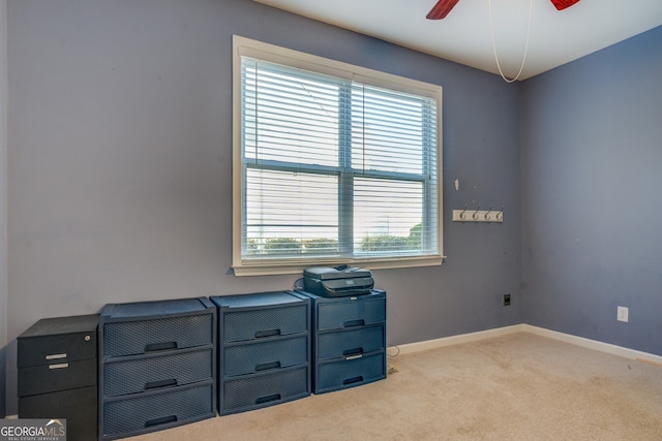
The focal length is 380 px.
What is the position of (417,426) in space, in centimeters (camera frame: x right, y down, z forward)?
(46, 110, 204)

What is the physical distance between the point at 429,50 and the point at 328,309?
2.39 meters

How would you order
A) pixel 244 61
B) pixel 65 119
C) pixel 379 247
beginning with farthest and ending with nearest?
pixel 379 247, pixel 244 61, pixel 65 119

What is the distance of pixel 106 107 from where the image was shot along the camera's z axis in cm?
219

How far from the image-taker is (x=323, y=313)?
95.7 inches

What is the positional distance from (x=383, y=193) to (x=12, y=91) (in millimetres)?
2426

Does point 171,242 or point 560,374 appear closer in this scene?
point 171,242

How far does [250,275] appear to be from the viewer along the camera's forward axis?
258cm

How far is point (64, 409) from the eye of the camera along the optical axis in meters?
1.78

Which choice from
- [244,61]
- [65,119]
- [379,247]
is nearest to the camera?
[65,119]

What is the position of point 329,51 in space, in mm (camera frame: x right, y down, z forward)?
(-12, -1285, 2904)

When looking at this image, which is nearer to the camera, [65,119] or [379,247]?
[65,119]

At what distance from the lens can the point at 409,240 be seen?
3289mm

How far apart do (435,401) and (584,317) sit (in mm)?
1976

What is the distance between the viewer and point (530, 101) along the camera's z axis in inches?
155

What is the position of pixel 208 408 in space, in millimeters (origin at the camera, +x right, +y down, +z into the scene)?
(-670, 1029, 2096)

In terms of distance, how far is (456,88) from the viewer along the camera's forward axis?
3566mm

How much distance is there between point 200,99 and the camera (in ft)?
8.01

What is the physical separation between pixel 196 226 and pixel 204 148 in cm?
50

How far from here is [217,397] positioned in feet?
7.04

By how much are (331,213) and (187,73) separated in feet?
4.42

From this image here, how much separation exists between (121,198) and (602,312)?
3820 mm

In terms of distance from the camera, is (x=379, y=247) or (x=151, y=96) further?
(x=379, y=247)
